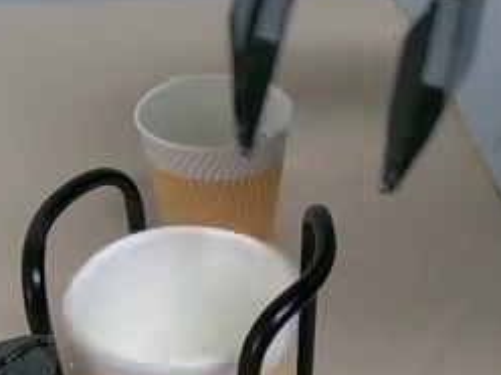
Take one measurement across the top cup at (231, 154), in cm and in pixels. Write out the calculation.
True span ≈ 6.3 cm
Opposite edges: (145, 141), (280, 162)
Span in pixels = √((280 - 145)² + (162 - 141)²) = 137 px
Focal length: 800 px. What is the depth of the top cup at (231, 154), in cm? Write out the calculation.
Distance from the camera = focal length × true span / span in pixels = 800 × 6.3 / 137 = 36.8 cm
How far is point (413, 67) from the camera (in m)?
0.229
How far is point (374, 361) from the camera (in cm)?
36.3
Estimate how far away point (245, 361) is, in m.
0.221
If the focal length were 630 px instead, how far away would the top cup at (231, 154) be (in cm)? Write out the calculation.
Distance from the camera = focal length × true span / span in pixels = 630 × 6.3 / 137 = 29.0 cm
